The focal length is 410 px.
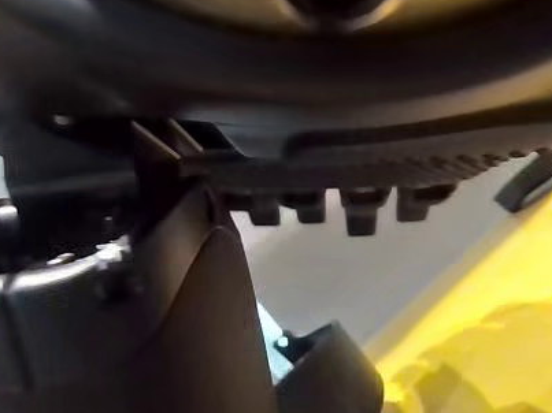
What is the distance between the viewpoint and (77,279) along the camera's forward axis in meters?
0.04

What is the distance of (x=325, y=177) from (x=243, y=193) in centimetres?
1.6

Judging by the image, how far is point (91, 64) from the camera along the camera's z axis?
0.175 feet

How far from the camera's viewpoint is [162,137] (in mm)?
67

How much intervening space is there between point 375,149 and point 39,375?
0.177 feet

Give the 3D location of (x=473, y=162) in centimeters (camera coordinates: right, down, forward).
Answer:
(3.3, -0.7, 7.0)

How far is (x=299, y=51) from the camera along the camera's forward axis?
0.174 ft

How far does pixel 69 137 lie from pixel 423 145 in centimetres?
5.3

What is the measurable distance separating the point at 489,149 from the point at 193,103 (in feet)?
0.15

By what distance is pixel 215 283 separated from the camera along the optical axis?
0.202 feet

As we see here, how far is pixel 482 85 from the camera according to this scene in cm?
5.3

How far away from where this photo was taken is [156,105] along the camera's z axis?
0.189 feet

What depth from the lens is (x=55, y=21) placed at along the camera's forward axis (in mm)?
50

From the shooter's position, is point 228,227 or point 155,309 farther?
point 228,227

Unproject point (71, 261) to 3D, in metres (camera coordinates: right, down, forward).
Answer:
(-0.023, 0.006, 0.046)

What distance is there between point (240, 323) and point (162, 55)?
1.55 inches

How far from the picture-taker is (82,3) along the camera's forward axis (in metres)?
0.05

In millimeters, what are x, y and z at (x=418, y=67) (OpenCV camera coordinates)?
(18, -17, 53)

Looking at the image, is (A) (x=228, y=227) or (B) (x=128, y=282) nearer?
(B) (x=128, y=282)

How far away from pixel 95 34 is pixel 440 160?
5.3cm
